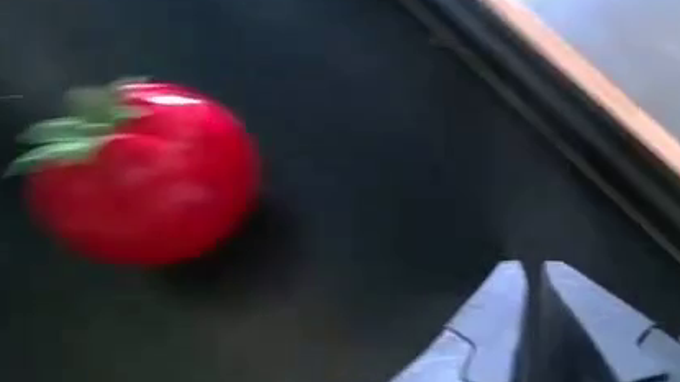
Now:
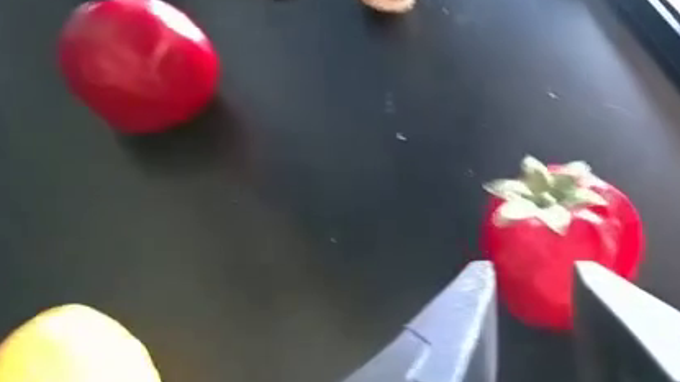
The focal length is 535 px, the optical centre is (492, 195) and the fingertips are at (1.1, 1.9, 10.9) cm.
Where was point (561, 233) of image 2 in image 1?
[92, 162]
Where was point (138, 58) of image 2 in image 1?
out of view
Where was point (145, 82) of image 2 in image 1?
out of view
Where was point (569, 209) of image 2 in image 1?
[111, 131]
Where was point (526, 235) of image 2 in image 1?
[58, 175]
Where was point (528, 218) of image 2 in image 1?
[51, 157]
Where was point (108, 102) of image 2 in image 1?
out of view
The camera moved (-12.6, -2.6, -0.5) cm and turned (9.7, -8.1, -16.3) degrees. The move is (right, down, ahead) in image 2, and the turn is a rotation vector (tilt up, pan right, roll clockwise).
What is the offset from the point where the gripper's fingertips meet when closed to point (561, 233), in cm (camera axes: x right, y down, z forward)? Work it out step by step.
Same point in image 1: (92, 162)
Lens distortion: small
Corrected for the turn = (92, 162) rotated by (-9.7, 8.1, 16.3) degrees = (212, 160)
Disparity in x = 212 − 561 = -349 px
Pixels from centre = 212 − 492 = -280 px
Depth = (focal length × move right − pixels from centre × move ahead) / disparity = (535 × (-12.6) − (-280) × (-0.5)) / (-349) = (-6741 − 140) / (-349) = -6881 / (-349) = 19.7 cm
Right of the camera = (x − centre x) × depth / focal length = (561 − 492) × 19.7 / 535 = 2.5 cm
Down from the camera = (y − centre y) × depth / focal length = (233 − 195) × 19.7 / 535 = 1.4 cm
Offset = (right, down, depth) − fingertips = (2.5, 1.4, 19.7) − (1.1, 1.9, 10.9) = (1.4, -0.5, 8.8) cm
Between the fingers? no
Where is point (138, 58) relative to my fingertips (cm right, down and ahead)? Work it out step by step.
Same point in image 1: out of view, so can't triangulate
Depth by eye ≈ 25.8 cm
Right of the camera ≈ -17.3 cm
Down from the camera ≈ -6.7 cm
Offset = (right, down, depth) − fingertips = (-17.3, -6.7, 25.8) − (1.1, 1.9, 10.9) = (-18.4, -8.6, 14.9) cm
Between the fingers? no
